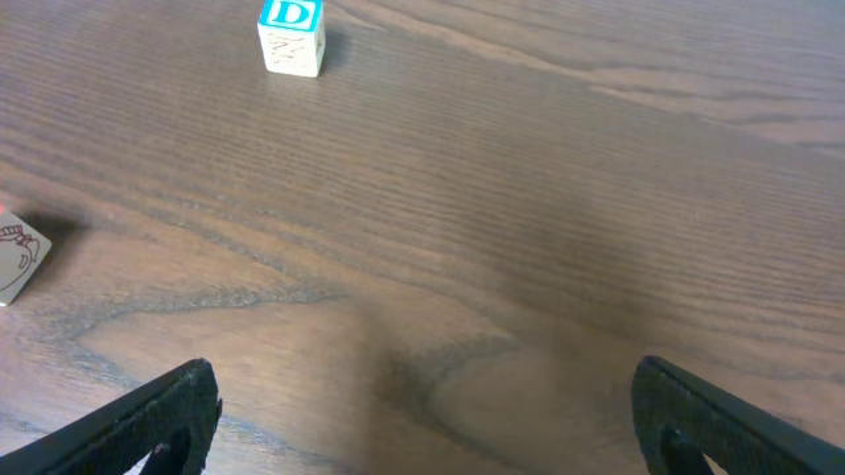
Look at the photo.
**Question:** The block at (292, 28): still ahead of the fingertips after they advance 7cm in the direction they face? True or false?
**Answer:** True.

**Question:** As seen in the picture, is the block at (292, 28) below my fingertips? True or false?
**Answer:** False.

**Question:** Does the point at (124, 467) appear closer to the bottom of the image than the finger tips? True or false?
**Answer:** True.

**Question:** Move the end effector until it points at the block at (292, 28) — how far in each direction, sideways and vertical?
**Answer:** Left: 7cm, up: 8cm.

